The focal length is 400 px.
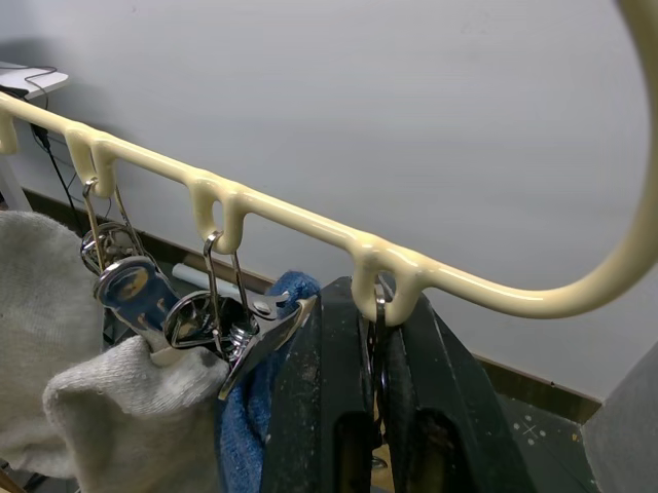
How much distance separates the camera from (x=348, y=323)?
7.6 centimetres

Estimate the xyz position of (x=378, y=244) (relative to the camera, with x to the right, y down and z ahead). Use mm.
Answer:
(9, 0, 74)

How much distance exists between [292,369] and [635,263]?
58 millimetres

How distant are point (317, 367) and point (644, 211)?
0.059 metres

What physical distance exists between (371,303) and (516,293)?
2.5 centimetres

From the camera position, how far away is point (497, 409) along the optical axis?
6.2 centimetres

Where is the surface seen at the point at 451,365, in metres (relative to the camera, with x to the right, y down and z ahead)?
(0.021, 0.021, 0.068)

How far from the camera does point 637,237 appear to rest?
0.063 metres

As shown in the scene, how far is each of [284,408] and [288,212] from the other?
3.8 cm

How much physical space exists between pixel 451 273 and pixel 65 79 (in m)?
1.108

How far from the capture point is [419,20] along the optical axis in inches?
26.55

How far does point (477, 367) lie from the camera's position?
0.068 meters

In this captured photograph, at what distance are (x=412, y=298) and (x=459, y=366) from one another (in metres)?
0.014

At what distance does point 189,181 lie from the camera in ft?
0.297

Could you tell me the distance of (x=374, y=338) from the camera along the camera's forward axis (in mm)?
77

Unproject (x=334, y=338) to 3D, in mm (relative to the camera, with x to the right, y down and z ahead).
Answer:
(1, 17, 72)

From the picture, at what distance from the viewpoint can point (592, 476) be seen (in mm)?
896

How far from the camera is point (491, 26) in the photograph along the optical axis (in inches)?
25.22
